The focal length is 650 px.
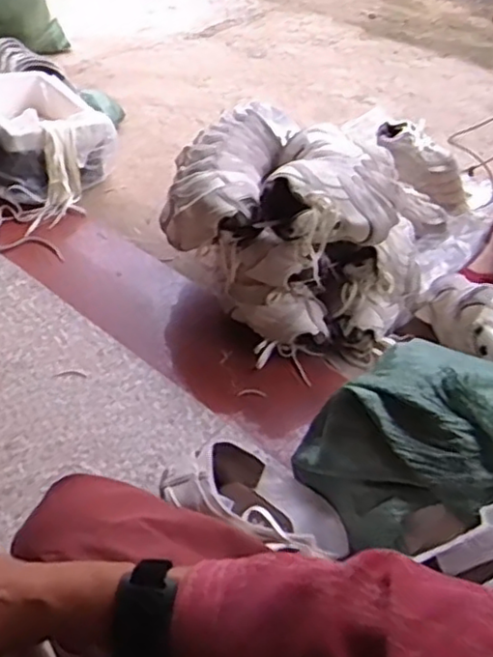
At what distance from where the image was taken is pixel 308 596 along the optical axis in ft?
1.282

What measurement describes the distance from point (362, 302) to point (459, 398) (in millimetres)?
395

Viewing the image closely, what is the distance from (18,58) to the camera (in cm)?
185.7

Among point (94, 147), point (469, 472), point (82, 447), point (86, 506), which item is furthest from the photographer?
point (94, 147)

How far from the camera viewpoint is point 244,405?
1.172 metres

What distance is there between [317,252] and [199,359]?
28.6 centimetres

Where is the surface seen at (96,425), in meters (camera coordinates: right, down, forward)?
(-0.246, 0.155, 1.088)

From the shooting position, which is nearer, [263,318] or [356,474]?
[356,474]

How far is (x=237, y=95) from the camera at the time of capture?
7.358ft

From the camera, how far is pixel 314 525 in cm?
95.8

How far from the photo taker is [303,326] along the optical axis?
1.190 m

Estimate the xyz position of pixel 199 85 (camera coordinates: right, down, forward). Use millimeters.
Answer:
(-161, -838, 2162)

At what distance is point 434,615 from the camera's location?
14.34 inches

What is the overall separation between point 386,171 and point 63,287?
26.51 inches

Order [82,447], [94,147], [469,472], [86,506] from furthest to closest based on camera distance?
[94,147], [82,447], [469,472], [86,506]

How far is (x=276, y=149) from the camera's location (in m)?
1.234

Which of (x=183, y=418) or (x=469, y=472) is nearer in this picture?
(x=469, y=472)

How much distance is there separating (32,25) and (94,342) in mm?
1424

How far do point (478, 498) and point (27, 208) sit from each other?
108.8 centimetres

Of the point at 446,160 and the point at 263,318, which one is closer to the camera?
the point at 263,318

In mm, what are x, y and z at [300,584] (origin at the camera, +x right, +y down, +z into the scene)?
(29, 142, 396)

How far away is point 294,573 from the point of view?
40.5cm

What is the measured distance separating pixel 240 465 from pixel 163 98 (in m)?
1.575
